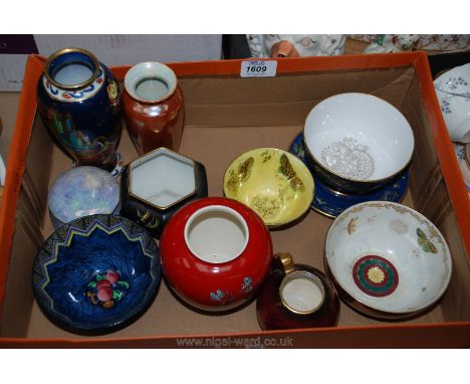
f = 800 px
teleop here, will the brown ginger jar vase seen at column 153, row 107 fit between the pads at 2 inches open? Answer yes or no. no
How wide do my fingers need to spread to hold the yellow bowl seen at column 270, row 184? 4.4 inches
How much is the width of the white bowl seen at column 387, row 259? 5.3 inches
